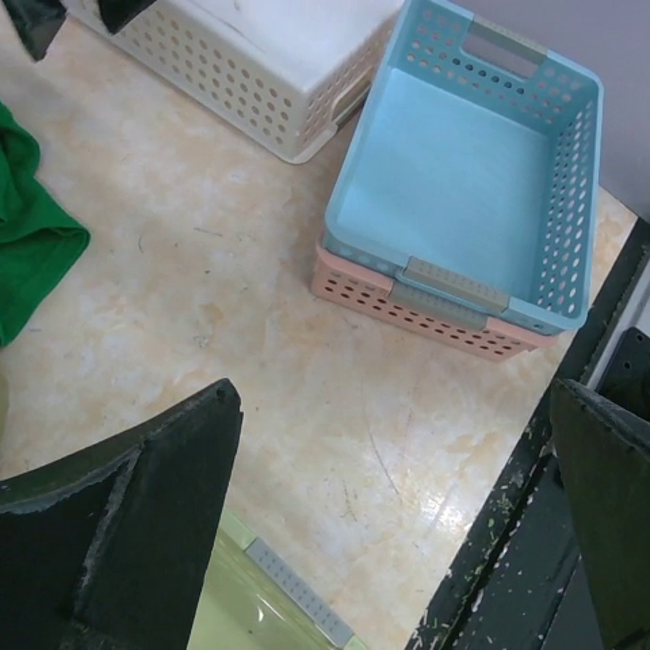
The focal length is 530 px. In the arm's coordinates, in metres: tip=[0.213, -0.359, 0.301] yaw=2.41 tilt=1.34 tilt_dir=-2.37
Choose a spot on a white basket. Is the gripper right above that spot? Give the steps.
White basket: pixel (266, 56)
Going straight down, the gripper lands at: (294, 513)
Gap right in the picture ≈ -0.066 m
Gap up in the picture ≈ 0.355 m
Picture right, in the arm's axes = (cos(yaw), sin(yaw)) = (cos(2.41), sin(2.41)) = (-0.744, 0.668)
Picture up, in the arm's axes = (-sin(yaw), cos(yaw)) = (-0.668, -0.744)
Move = gap right × picture right + gap up × picture up = -0.066 × (-0.744, 0.668) + 0.355 × (-0.668, -0.744) = (-0.188, -0.308) m
New position = tip + move = (0.213, -0.359) + (-0.188, -0.308) = (0.025, -0.667) m
Distance to move = √((-0.188)² + (-0.308)²) = 0.361 m
Lined up (within 0.02 m)? 0.361 ≥ 0.02, so no
